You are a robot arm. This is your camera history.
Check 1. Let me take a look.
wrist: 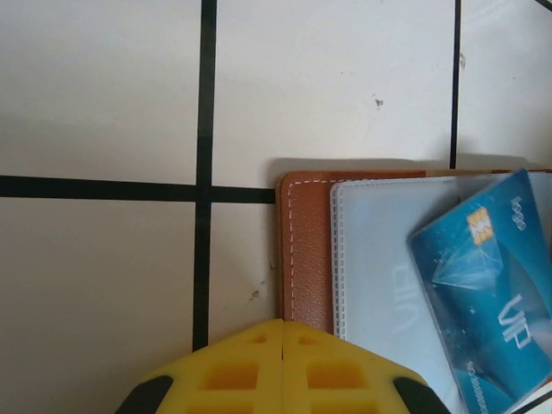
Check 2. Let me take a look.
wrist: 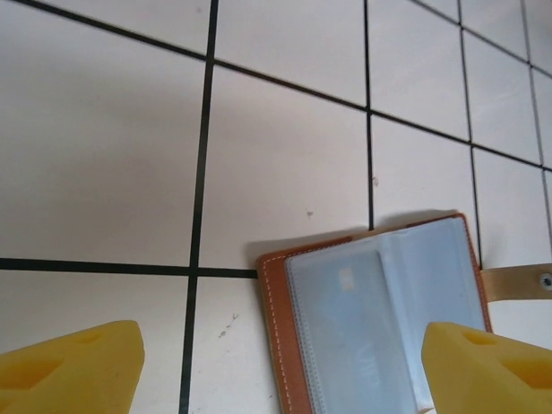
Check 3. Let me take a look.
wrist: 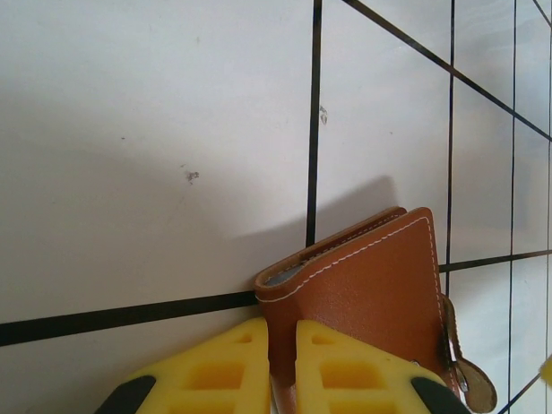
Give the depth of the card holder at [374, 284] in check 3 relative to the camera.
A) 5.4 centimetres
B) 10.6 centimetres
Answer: B
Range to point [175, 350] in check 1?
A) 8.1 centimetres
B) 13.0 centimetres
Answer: A
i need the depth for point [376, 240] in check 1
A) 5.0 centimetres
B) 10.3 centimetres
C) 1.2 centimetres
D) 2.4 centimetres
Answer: B
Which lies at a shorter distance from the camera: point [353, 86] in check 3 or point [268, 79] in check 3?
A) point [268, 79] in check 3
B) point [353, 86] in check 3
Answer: A
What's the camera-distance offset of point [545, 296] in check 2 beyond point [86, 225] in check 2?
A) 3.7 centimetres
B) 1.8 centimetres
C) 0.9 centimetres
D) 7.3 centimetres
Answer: D
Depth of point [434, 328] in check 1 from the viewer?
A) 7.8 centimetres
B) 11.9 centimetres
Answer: B
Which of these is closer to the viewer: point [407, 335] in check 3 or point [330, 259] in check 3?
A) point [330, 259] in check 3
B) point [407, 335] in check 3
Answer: A
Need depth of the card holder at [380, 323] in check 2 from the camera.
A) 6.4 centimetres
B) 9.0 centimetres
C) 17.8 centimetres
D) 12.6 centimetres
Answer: C
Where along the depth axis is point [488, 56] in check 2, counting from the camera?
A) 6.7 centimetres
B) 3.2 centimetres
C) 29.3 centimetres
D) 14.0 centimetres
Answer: C
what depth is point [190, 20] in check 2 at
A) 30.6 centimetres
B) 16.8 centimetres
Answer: B
